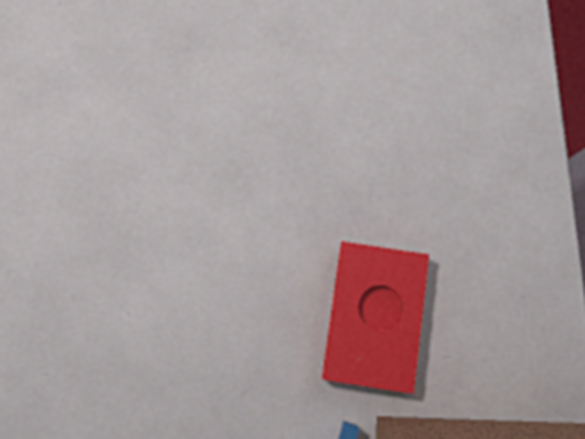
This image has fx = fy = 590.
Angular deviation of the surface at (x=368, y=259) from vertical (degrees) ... 90
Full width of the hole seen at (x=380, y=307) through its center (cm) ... 3
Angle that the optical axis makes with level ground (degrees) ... 80
